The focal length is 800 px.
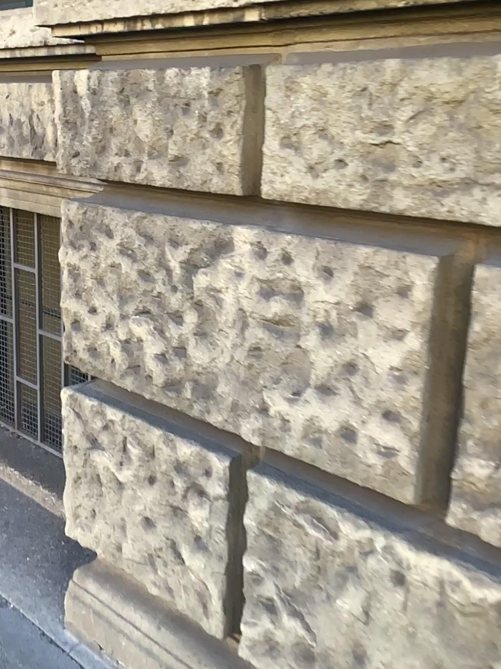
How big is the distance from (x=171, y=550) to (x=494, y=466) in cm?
94

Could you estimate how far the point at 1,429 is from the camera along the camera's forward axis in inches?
137

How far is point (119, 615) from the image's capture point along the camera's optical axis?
219 centimetres

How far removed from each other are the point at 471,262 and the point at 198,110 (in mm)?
654

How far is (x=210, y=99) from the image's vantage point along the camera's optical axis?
1.62 metres

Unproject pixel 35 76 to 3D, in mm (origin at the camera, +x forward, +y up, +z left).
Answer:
(2575, 843, 701)

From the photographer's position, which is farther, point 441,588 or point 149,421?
point 149,421

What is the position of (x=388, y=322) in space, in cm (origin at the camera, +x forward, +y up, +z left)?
(141, 2, -24)

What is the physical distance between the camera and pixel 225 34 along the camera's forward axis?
1.61 metres

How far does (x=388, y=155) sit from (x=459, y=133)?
132 millimetres

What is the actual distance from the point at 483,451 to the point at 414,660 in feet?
1.44

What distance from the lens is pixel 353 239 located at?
1462 mm

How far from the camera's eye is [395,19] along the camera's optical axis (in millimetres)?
1358

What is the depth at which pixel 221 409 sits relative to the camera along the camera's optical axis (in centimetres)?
173

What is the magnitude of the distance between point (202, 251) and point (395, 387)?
1.71ft

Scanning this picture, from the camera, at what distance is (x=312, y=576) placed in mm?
1637

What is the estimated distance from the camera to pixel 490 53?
123 centimetres

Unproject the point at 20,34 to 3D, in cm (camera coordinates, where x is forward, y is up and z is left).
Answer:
(254, 97, 74)

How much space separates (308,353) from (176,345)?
1.28 ft
